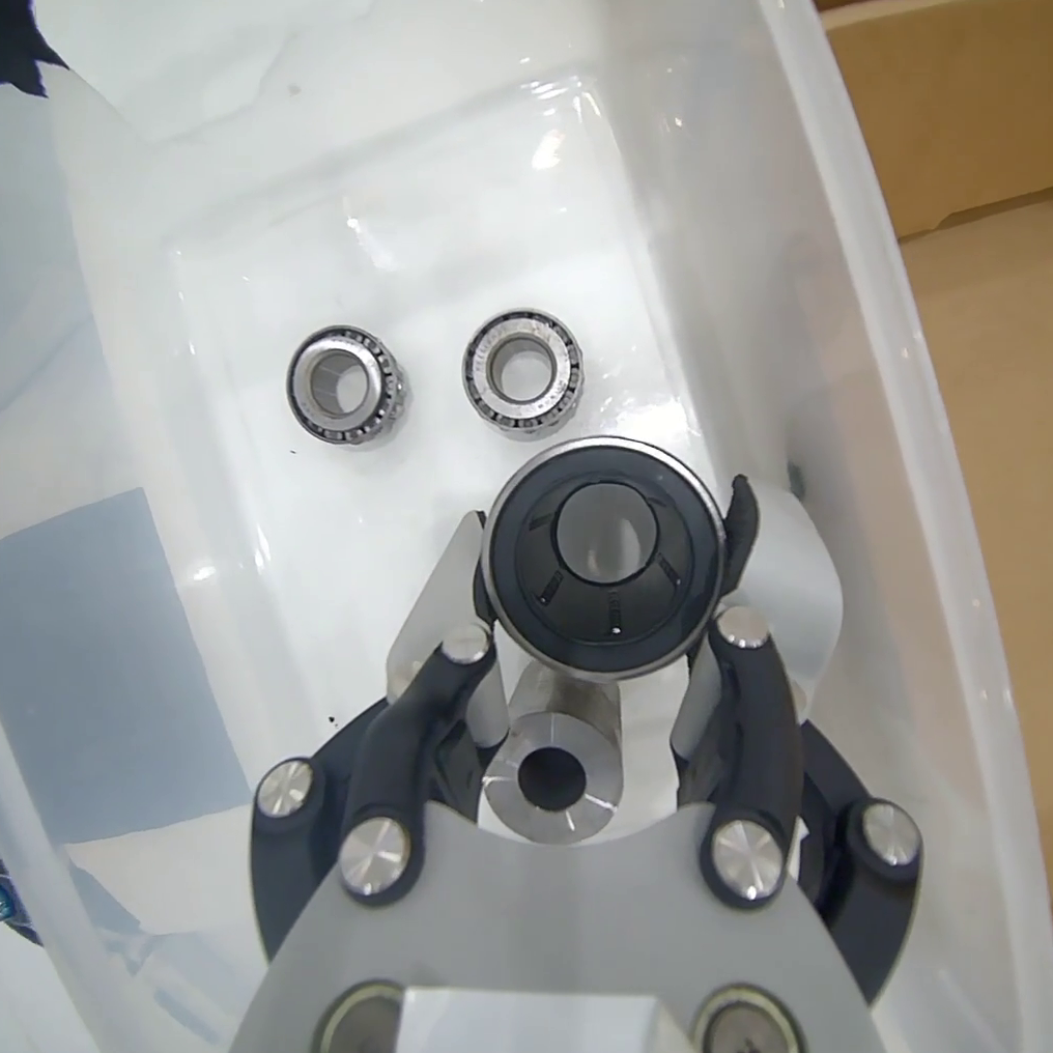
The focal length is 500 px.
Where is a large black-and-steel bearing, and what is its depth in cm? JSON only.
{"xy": [597, 626], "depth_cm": 10.7}
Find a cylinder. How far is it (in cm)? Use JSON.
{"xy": [556, 777], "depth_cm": 12.8}
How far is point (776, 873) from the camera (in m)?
0.054
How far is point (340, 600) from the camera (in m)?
0.181
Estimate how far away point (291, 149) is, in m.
0.172
